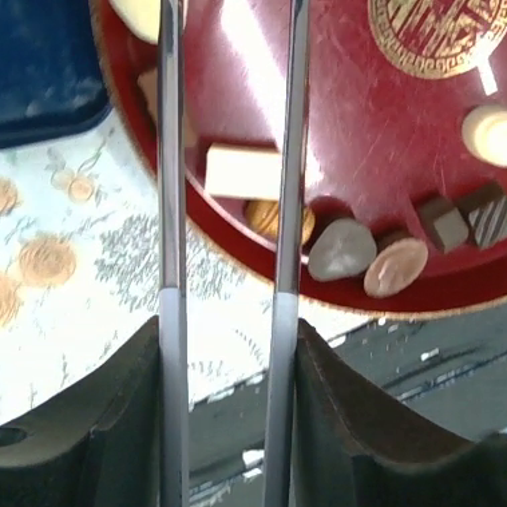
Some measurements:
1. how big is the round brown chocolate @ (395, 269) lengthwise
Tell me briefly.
Roughly 3.5 cm.
